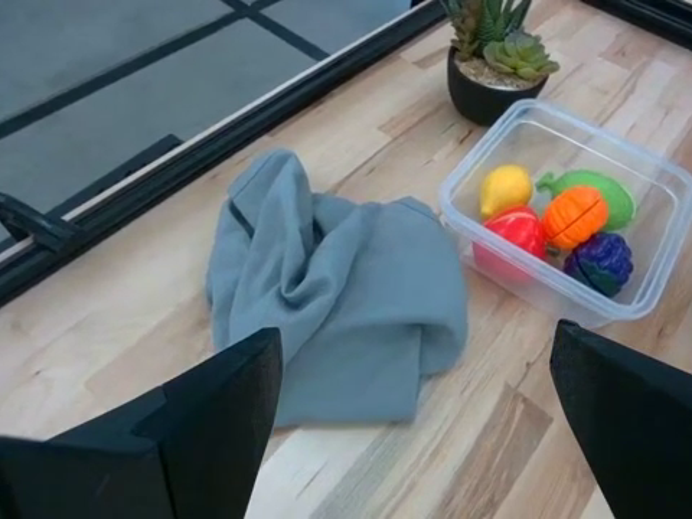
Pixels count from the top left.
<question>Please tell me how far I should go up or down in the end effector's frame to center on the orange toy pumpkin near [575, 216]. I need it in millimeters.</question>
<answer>33mm down</answer>
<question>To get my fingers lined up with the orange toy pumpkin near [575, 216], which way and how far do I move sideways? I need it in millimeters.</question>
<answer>147mm to the right</answer>
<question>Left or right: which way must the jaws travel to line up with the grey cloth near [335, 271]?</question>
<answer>left</answer>
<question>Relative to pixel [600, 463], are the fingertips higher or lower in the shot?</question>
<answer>higher</answer>
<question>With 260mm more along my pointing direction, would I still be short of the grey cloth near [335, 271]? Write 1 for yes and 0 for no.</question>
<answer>0</answer>
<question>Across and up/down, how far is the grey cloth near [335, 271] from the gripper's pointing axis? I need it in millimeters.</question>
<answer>34mm to the left, 52mm down</answer>
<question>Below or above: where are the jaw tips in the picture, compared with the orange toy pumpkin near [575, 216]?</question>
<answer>below</answer>
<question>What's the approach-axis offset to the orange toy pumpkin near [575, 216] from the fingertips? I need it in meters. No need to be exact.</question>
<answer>~0.25m</answer>
